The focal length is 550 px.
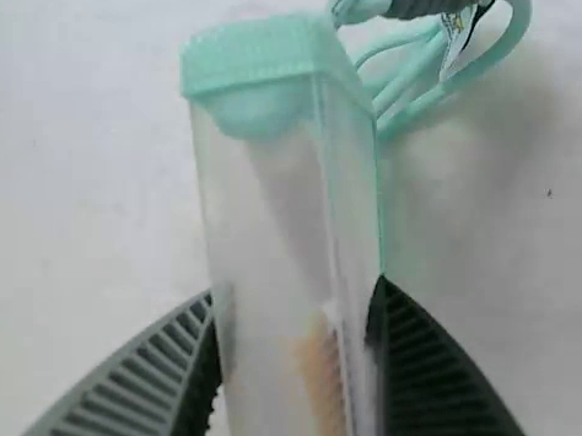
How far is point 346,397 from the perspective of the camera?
10.6 cm

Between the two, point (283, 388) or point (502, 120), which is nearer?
point (283, 388)

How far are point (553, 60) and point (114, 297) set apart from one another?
0.22 metres

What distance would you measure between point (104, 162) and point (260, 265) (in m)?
0.19

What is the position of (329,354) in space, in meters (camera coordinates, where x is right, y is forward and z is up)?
(0.007, 0.105, -0.026)

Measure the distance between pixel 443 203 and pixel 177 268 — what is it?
0.12 m

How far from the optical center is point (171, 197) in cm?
25.9

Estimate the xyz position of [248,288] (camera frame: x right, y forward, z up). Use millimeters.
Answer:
(-8, 107, -13)

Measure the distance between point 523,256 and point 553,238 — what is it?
1.1cm

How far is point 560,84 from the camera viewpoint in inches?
7.75

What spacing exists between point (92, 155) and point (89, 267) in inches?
2.23

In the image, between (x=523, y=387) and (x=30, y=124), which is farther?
(x=30, y=124)

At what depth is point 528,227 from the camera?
0.20 m

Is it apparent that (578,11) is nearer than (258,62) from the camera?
No

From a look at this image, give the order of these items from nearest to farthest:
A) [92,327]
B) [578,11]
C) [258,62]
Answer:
[258,62]
[578,11]
[92,327]

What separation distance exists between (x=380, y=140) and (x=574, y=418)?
120mm

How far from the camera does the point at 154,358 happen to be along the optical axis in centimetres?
10.2

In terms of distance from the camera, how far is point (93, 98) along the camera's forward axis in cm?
27.5

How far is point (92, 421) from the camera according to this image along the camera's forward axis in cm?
8.7

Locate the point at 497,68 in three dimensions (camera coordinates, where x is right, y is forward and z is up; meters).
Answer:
(0.075, 0.204, 0.055)

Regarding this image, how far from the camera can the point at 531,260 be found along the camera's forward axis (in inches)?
8.01

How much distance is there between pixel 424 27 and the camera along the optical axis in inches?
8.24

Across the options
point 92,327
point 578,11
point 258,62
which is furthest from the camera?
point 92,327
